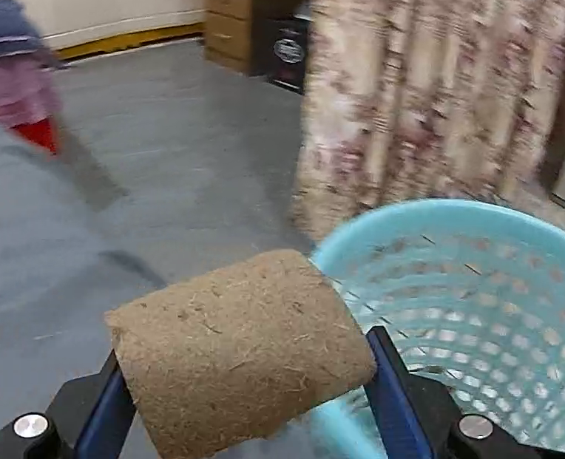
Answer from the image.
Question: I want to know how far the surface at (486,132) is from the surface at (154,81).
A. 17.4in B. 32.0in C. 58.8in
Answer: C

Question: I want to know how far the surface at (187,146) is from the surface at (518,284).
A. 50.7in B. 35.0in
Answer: A

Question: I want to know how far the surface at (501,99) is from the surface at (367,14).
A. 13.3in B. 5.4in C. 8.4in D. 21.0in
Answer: D

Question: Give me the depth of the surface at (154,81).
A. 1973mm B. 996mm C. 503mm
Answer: A

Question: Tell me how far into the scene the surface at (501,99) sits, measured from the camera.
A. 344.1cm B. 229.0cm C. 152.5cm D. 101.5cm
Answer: D

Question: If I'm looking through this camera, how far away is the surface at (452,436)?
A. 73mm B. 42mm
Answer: A

